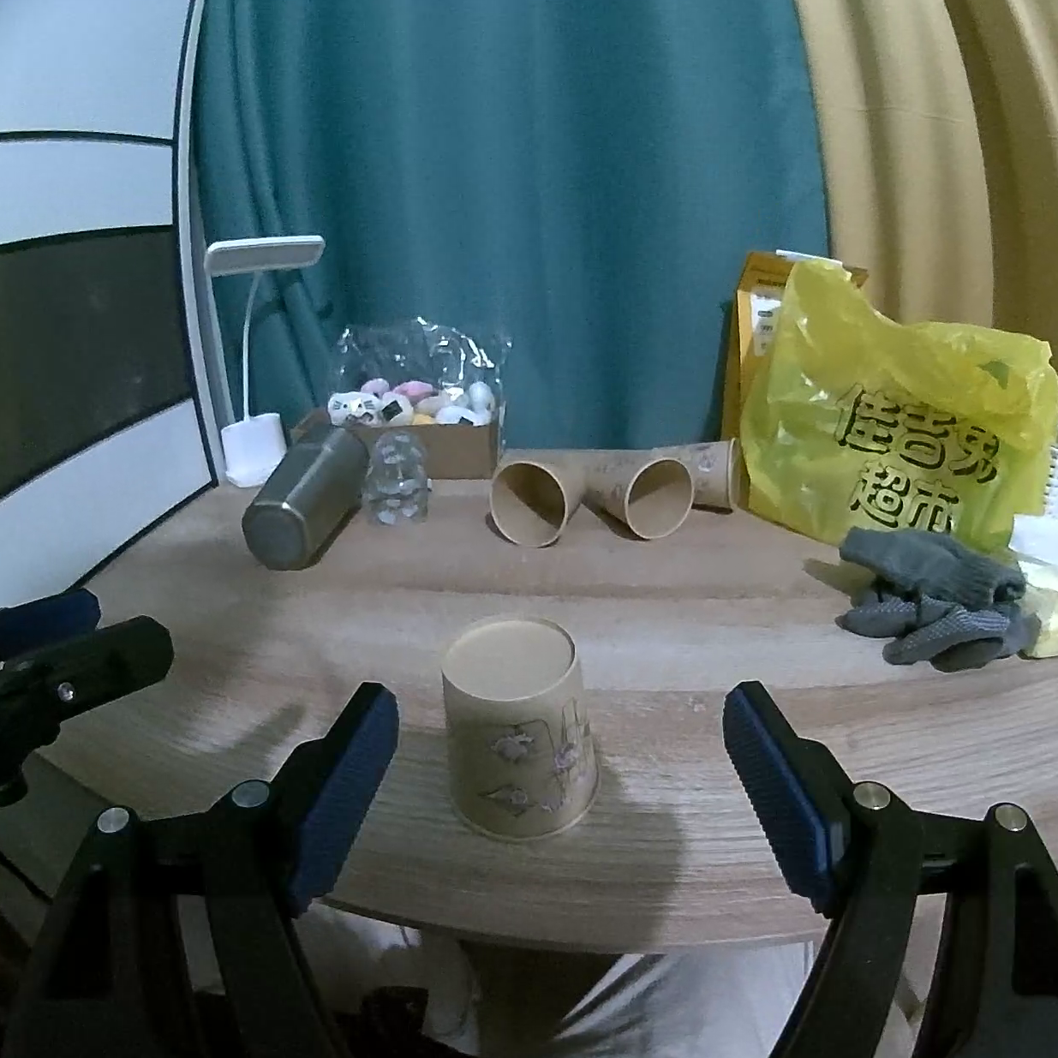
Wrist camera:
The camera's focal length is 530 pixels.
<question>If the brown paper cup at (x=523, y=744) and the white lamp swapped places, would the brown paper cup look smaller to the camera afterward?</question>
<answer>yes</answer>
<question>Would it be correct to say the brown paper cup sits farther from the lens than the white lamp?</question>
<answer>no</answer>
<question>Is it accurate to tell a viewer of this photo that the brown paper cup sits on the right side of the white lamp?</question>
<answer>yes</answer>
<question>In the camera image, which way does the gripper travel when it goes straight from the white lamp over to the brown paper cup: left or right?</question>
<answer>right</answer>
